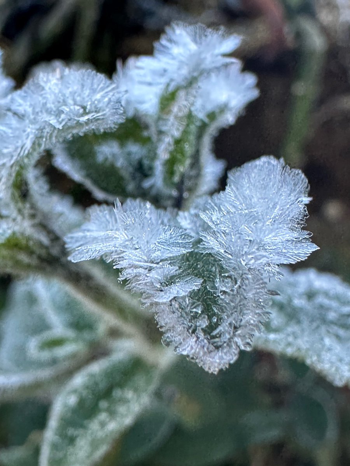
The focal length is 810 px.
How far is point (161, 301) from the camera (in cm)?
7.1
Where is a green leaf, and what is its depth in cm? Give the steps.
Pixel: (104, 164)
Edge pixels: (52, 150), (146, 174)
Apparent span = √((146 - 52)² + (174 - 150)²) = 97 px
Physical span ≈ 1.1 cm
Depth = focal length × physical span / apparent span = 810 × 1.1 / 97 = 9.2 cm
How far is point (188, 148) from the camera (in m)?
0.088
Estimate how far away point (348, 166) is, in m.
0.125
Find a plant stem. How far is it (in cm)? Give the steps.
Pixel: (108, 301)
Edge pixels: (61, 263), (158, 340)
Apparent span = √((158 - 61)² + (340 - 263)²) = 124 px
Physical span ≈ 1.5 cm
Depth = focal length × physical span / apparent span = 810 × 1.5 / 124 = 9.8 cm
